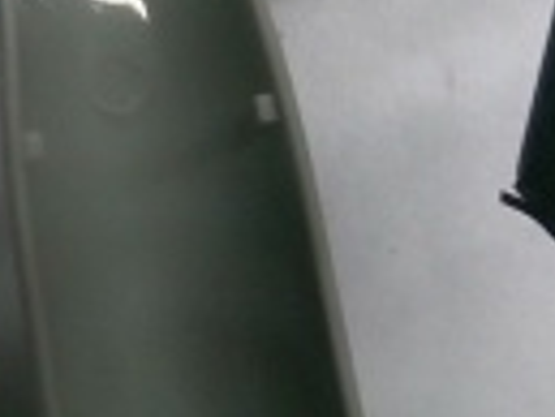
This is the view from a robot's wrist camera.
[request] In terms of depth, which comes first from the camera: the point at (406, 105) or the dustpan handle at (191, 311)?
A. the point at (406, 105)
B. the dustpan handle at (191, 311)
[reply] B.
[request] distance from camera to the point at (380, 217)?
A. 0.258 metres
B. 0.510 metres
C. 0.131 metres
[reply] C.
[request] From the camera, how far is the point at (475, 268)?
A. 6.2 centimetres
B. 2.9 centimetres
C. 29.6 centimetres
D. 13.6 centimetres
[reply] D.
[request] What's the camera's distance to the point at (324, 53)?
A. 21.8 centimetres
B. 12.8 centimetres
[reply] B.
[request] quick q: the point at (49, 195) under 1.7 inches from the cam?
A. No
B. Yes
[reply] A.
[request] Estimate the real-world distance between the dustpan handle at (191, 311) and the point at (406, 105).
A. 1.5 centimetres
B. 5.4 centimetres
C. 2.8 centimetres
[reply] B.
